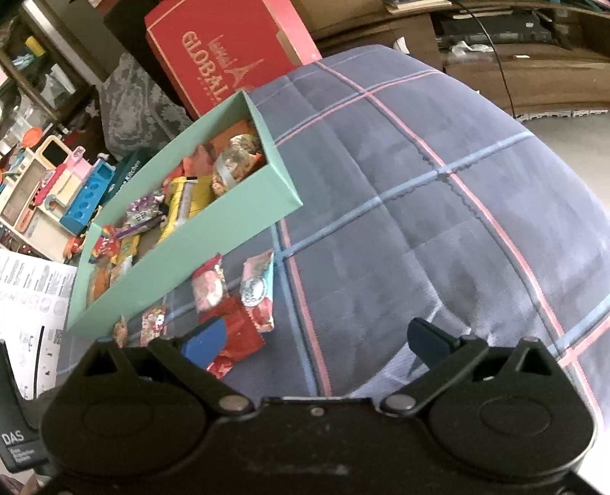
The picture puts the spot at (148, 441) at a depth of 1.5 in.
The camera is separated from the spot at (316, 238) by 9.3 in.
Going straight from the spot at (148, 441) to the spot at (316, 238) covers 8.1 in.
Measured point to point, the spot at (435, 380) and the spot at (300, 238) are 7.6 in apart.
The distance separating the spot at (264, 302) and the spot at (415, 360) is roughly 4.7 in.
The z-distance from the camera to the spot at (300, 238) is 9.6 in.
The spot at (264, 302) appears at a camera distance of 8.4 in.
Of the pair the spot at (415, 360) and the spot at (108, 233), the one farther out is the spot at (108, 233).
